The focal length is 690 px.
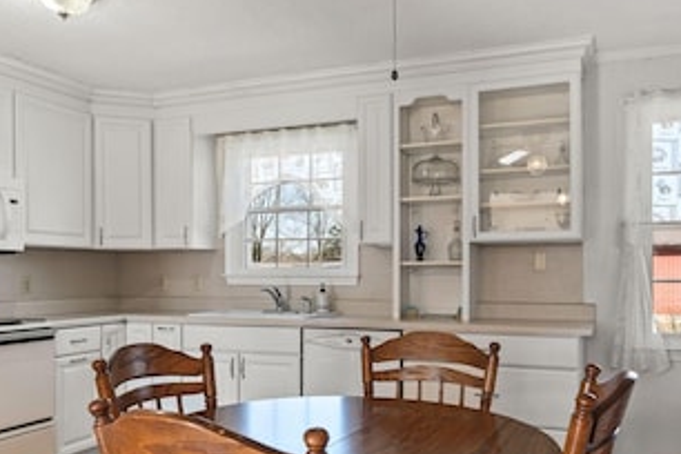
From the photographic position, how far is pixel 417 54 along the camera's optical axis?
160 inches

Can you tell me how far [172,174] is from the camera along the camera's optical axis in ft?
16.1

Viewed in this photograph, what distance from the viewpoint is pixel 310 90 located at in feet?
14.9

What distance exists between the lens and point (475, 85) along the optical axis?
4.03m

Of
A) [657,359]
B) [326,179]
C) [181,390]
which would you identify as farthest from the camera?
[326,179]

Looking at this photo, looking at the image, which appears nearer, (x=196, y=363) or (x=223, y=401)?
(x=196, y=363)

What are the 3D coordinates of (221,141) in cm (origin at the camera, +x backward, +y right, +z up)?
(-503, -84, 60)

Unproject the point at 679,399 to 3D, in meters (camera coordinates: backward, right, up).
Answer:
(-3.65, 1.88, -0.96)

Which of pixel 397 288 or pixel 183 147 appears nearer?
pixel 397 288

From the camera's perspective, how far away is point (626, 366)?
3.72 metres

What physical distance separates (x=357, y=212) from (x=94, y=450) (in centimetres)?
227

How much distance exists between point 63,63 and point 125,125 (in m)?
0.72

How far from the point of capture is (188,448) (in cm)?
105

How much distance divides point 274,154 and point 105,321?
5.18 ft

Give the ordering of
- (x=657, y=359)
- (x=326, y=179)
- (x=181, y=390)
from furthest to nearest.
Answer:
1. (x=326, y=179)
2. (x=657, y=359)
3. (x=181, y=390)

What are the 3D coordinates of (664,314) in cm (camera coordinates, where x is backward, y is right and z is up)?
(-375, 182, -50)

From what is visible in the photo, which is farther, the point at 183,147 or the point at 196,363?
the point at 183,147

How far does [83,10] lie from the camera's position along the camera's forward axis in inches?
125

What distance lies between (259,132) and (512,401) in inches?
99.9

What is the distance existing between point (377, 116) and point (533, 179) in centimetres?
102

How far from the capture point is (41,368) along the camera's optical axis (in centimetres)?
384

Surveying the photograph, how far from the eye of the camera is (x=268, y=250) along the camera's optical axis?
4926mm

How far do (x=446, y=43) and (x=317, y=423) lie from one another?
2.60 meters
